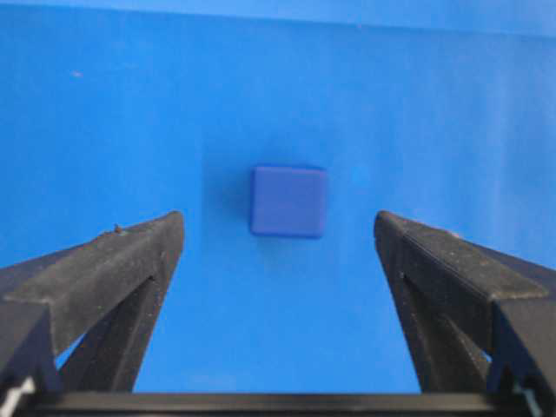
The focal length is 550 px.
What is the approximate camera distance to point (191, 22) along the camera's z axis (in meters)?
0.328

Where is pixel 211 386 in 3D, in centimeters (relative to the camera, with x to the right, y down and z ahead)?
(-3.5, 11.2, 34.1)

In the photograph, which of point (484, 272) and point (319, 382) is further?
point (319, 382)

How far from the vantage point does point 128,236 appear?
0.442 ft

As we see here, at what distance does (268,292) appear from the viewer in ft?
1.113

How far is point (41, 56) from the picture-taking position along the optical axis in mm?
325

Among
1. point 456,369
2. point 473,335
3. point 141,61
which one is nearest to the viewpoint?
point 473,335

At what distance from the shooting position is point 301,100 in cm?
33.3

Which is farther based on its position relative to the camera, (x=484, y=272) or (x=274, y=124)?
(x=274, y=124)

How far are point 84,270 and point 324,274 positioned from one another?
24.4 centimetres

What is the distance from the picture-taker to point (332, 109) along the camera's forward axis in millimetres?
334

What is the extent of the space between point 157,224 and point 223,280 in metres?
0.195

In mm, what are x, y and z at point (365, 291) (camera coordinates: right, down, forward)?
(60, 53, 342)

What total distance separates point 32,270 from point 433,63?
0.940ft

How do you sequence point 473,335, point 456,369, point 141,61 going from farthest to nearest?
point 141,61
point 456,369
point 473,335

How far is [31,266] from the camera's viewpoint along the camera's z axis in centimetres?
11.1

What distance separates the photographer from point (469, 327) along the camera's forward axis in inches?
3.94

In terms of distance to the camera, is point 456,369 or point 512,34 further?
point 512,34

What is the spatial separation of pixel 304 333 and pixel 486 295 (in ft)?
0.838

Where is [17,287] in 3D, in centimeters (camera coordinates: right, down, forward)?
(-4.5, 1.5, 9.8)

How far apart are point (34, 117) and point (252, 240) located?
0.149 meters

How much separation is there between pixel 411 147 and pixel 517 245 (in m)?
0.091

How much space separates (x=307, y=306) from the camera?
34.1 cm
